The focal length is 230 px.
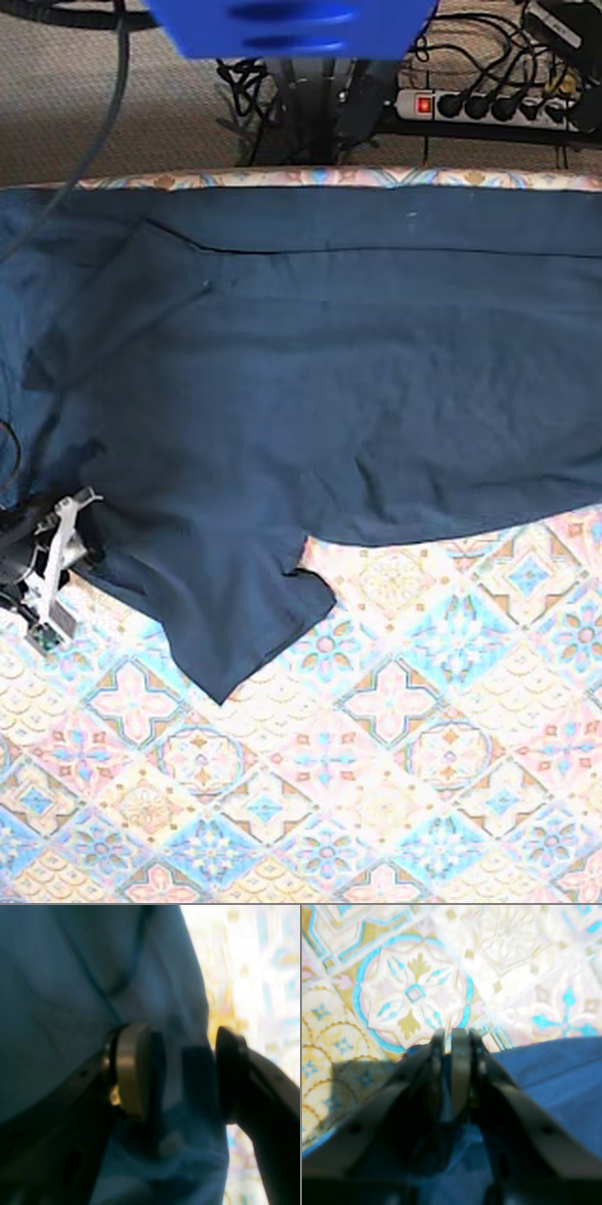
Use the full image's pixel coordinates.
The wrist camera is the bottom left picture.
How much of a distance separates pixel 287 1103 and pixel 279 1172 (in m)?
0.02

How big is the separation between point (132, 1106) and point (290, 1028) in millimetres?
107

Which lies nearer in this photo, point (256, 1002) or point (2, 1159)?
point (2, 1159)

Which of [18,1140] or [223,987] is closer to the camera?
[18,1140]

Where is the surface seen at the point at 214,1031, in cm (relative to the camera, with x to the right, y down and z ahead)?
(3.7, -1.3, 12.8)

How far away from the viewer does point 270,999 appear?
0.13 meters

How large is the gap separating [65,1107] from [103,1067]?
23mm

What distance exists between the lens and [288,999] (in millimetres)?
130

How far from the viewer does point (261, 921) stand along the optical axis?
0.13 metres

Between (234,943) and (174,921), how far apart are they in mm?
38

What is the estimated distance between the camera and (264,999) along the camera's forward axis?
13.2 centimetres

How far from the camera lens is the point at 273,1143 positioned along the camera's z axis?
0.07m

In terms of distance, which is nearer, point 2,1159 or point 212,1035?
point 2,1159

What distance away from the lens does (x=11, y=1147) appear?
0.183ft

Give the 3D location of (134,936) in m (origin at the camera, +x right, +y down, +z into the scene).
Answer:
(-0.008, -0.064, 0.125)

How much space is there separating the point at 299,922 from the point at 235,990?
5.6cm

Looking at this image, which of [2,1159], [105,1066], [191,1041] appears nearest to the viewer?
[2,1159]

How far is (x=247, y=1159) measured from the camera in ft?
0.44

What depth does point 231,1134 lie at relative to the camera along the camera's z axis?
0.13 m

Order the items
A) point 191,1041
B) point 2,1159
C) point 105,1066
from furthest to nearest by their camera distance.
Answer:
1. point 191,1041
2. point 105,1066
3. point 2,1159

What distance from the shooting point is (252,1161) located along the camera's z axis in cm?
13.4

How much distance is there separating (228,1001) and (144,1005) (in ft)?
0.17

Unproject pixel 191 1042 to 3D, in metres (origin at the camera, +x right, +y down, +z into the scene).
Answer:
(0.023, -0.007, 0.125)
